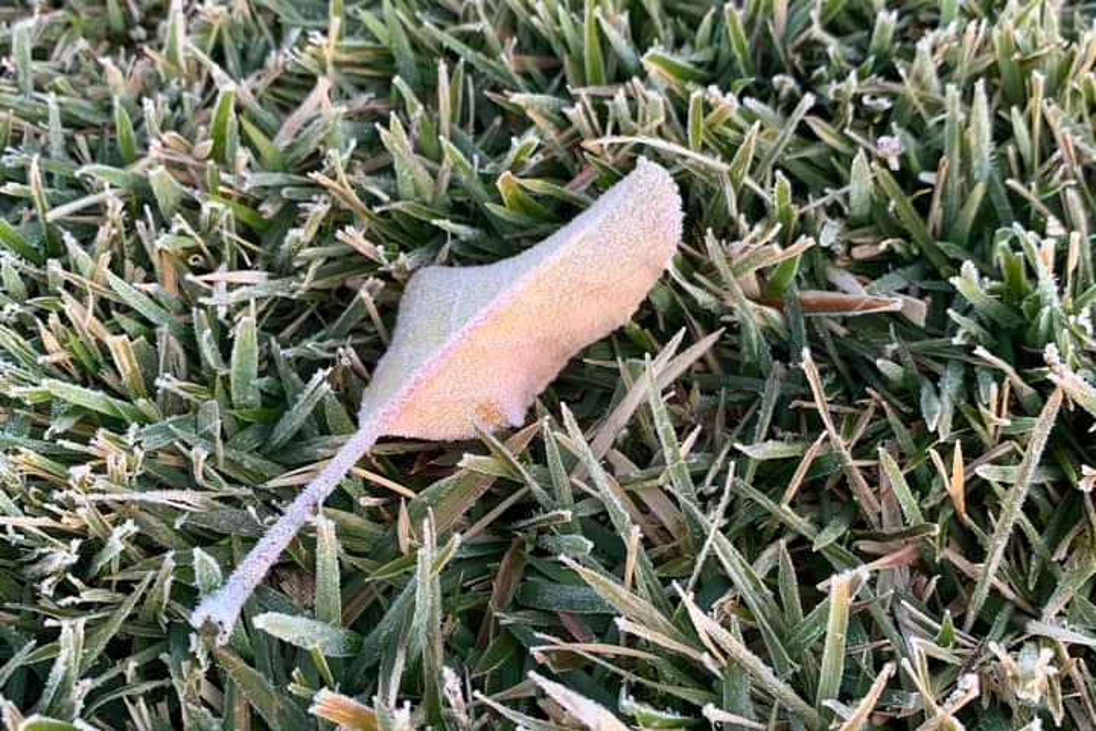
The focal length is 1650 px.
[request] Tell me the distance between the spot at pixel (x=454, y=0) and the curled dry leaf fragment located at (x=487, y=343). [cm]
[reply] Around 7.1 cm.
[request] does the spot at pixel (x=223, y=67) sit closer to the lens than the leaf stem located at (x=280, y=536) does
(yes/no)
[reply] no
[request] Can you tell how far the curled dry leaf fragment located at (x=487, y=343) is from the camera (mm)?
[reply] Roughly 219 mm.
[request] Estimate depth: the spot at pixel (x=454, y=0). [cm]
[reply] Roughly 26.3 cm from the viewpoint.
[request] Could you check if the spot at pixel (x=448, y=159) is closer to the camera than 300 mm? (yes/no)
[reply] yes
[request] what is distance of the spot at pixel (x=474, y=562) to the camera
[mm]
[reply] I'd estimate 216 mm.
